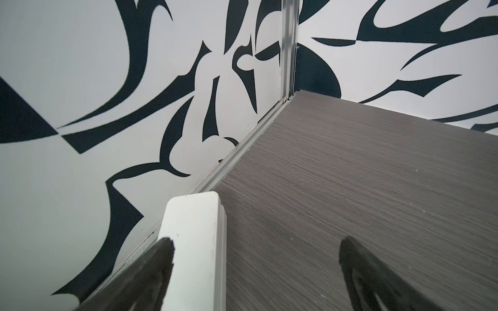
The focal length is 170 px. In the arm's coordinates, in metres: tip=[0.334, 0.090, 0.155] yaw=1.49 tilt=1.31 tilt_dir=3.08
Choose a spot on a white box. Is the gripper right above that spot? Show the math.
White box: pixel (194, 242)
Spot straight below the gripper: (262, 304)
Error right in the picture ≈ -0.069 m
Error up in the picture ≈ 0.041 m
Picture right, in the arm's axes = (cos(yaw), sin(yaw)) = (cos(1.49), sin(1.49)) = (0.081, 0.997)
Picture up, in the arm's axes = (-sin(yaw), cos(yaw)) = (-0.997, 0.081)
Move = error right · picture right + error up · picture up = -0.069 · (0.081, 0.997) + 0.041 · (-0.997, 0.081) = (-0.046, -0.065) m
New position = tip + move = (0.334, 0.090) + (-0.046, -0.065) = (0.288, 0.025) m
Distance to move = √((-0.046)² + (-0.065)²) = 0.080 m
Lined up (within 0.02 m)? 0.080 ≥ 0.02, so no
